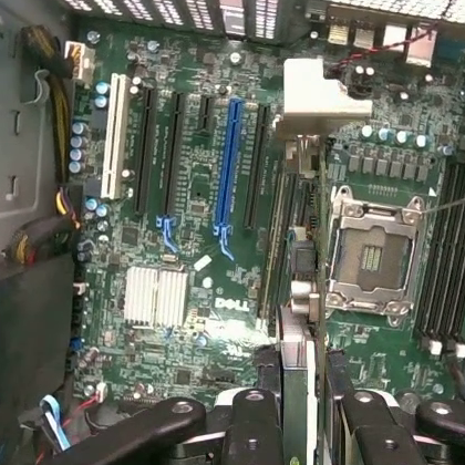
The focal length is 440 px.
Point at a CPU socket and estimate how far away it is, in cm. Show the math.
Pixel: (375, 254)
Endpoints: (366, 312), (378, 204)
Size in pixels = √((378 − 366)² + (312 − 204)²) = 109 px
Real size ≈ 8.3 cm
Distance from the camera = focal length × real size / size in pixels = 440 × 8.3 / 109 = 33.5 cm
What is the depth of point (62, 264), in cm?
28.6
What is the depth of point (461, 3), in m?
0.25
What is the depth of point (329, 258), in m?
0.33
